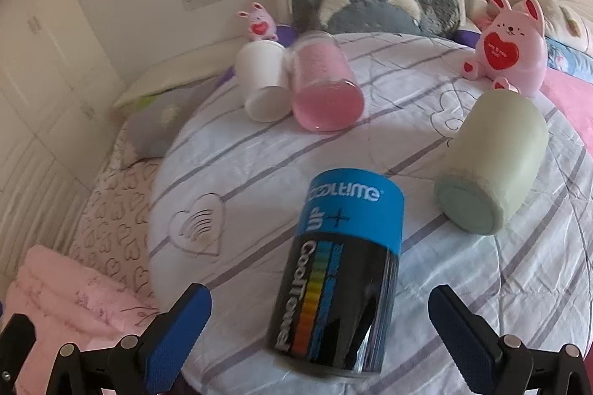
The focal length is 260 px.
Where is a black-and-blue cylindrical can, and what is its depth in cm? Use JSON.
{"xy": [344, 284], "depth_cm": 11.4}
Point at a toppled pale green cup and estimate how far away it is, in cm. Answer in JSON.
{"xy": [492, 165], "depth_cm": 13.6}
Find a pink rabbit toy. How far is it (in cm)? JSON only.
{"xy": [508, 48], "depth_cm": 20.9}
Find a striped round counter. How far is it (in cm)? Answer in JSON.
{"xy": [513, 284], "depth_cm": 14.4}
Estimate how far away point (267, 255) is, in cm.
19.0
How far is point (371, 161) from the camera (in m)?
0.223
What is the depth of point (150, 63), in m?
1.236
